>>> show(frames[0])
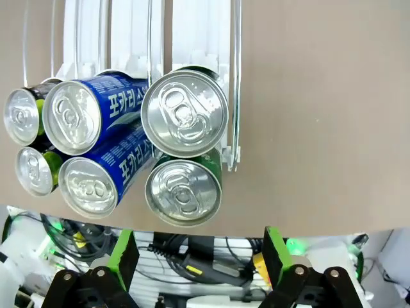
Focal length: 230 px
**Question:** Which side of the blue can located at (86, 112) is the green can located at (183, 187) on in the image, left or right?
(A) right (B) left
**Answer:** A

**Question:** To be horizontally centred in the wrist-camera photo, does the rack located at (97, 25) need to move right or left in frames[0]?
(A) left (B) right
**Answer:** B

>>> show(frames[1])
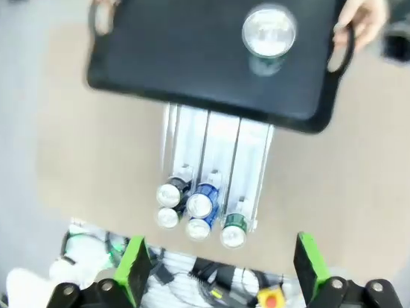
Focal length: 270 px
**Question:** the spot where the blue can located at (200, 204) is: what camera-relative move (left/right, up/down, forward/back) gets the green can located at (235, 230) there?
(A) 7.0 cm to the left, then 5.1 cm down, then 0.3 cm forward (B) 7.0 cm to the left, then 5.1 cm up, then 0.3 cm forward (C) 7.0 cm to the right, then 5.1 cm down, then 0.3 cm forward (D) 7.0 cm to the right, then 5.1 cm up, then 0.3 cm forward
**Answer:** B

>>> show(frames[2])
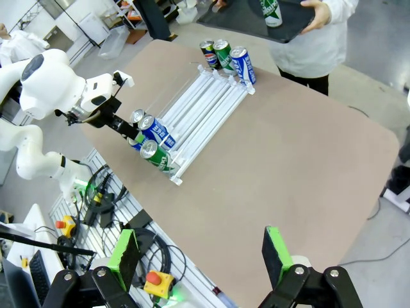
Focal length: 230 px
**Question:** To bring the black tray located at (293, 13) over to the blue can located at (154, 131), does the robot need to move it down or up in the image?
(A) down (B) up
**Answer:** A

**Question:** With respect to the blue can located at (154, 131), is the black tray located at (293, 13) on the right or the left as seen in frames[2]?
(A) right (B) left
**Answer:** A

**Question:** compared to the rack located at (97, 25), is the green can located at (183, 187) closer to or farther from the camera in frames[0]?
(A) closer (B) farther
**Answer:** A

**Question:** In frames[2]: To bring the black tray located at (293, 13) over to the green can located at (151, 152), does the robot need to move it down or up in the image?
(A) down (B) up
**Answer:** A

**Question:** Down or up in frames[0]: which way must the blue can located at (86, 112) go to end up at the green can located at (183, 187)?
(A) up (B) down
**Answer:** B

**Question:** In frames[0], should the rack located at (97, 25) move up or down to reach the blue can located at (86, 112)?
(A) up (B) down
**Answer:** B

